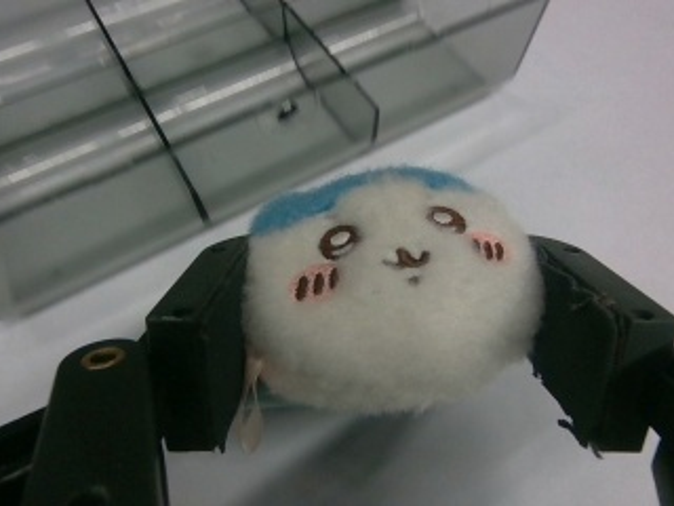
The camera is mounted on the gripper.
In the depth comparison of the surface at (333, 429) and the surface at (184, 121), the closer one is the surface at (333, 429).
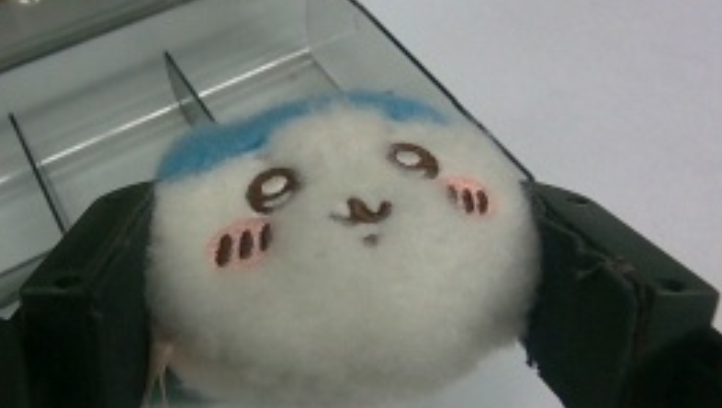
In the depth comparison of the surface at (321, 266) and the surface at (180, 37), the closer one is the surface at (321, 266).
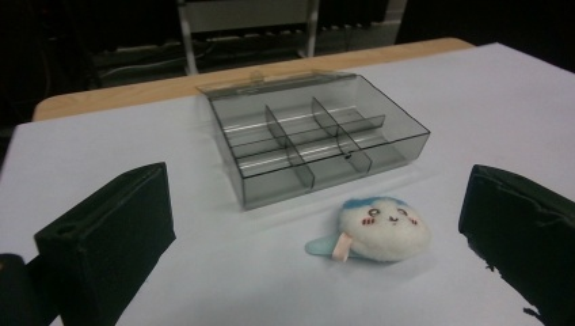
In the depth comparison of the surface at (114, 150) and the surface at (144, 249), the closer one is the surface at (144, 249).
